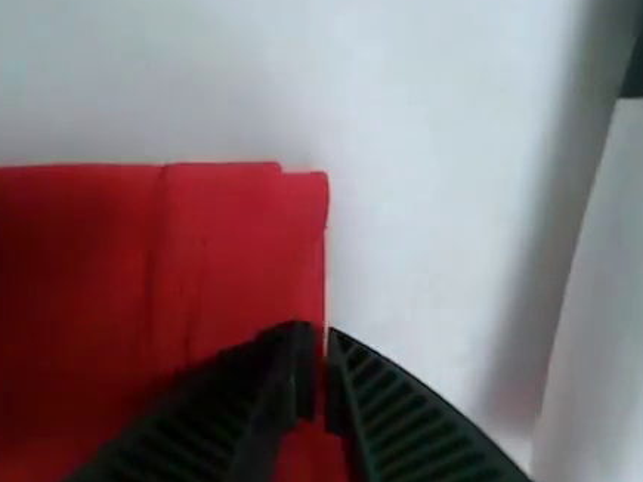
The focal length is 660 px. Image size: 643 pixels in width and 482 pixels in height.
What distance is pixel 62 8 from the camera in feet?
0.36

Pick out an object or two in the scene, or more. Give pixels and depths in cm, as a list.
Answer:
- red shirt (84, 296): 11.5 cm

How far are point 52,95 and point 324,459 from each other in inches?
3.19

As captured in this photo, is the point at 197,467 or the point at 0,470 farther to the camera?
the point at 0,470

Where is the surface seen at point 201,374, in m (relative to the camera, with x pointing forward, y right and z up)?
(0.111, -0.020, -0.022)

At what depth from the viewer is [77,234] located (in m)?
0.11

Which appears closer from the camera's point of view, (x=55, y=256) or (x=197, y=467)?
(x=197, y=467)

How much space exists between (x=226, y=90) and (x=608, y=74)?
6.1 cm

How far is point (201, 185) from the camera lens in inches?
4.46

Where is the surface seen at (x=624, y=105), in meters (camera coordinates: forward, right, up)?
(0.098, 0.045, 0.020)

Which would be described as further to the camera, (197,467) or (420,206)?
(420,206)

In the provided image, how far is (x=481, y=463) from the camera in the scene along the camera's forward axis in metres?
0.09

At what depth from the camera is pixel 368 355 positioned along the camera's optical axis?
11.6cm

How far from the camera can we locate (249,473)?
3.90 inches

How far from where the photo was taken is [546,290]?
0.389 ft

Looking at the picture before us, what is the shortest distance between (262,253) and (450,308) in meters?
0.04

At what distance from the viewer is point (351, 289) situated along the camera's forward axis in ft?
0.40

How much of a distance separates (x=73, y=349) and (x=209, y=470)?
4.1cm
